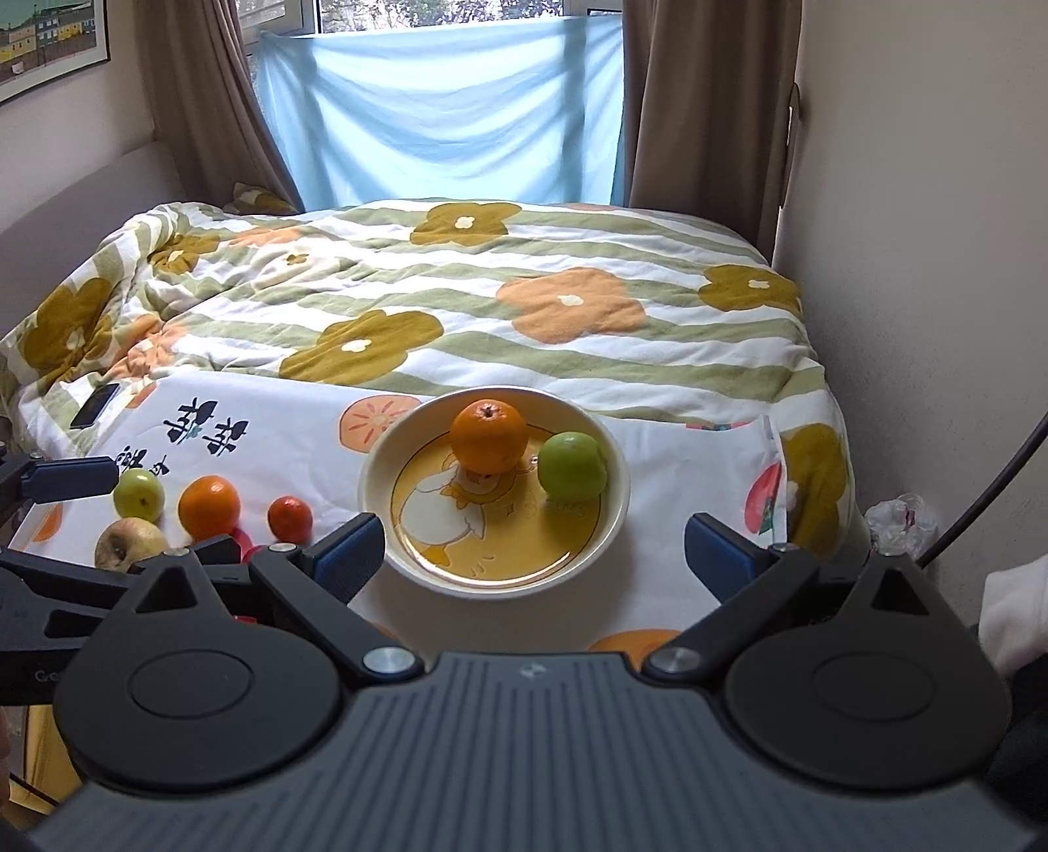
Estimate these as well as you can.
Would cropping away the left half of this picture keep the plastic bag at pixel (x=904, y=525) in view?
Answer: Yes.
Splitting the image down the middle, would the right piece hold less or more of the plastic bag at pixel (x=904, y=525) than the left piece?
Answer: More.
